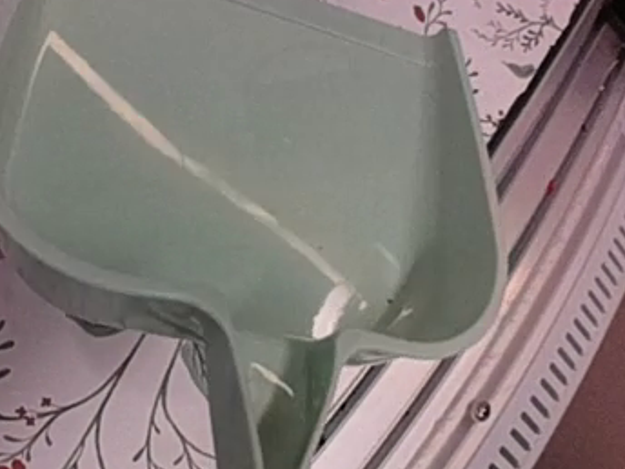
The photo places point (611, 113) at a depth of 38.9 cm.
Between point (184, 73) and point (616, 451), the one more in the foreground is point (184, 73).
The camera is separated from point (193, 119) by 16.5 cm.
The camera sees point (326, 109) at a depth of 18.4 cm.
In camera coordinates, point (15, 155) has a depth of 14.0 cm.
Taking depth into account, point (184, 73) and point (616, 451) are 33.2 cm apart.
